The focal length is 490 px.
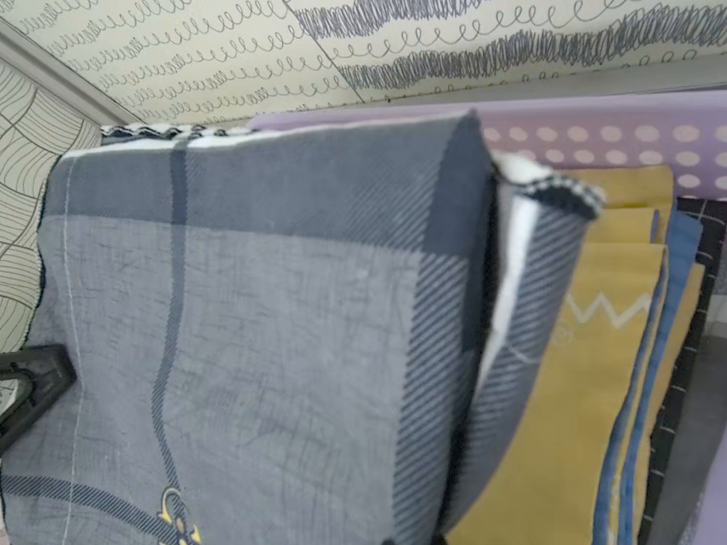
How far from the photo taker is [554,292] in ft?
0.28

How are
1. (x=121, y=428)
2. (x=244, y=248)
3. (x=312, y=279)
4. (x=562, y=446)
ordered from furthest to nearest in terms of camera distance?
(x=121, y=428), (x=562, y=446), (x=244, y=248), (x=312, y=279)

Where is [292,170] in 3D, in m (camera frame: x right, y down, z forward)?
(-0.016, -0.022, 0.119)

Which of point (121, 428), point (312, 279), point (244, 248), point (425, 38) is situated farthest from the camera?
point (425, 38)

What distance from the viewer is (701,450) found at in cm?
18.1

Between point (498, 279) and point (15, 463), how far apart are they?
259mm

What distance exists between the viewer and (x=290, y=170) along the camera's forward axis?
120 millimetres

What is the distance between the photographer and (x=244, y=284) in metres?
0.14

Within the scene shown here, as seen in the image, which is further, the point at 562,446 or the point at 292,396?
the point at 562,446

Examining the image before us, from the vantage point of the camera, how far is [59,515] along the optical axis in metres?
0.23

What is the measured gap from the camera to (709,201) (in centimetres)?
21.0

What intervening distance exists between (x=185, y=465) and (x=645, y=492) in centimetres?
17.0

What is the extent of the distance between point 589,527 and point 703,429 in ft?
0.21

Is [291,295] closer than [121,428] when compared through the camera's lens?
Yes

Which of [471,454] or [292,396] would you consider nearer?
[471,454]

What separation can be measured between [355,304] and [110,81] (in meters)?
0.60

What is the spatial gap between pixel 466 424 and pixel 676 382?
0.15 m

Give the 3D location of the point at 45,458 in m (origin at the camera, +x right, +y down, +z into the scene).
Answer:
(-0.144, 0.080, 0.236)

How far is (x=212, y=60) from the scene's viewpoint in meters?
0.48

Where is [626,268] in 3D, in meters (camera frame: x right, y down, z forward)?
(0.109, -0.001, 0.192)

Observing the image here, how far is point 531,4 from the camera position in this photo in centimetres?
31.0

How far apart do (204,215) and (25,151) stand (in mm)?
580

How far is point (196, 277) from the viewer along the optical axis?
160mm
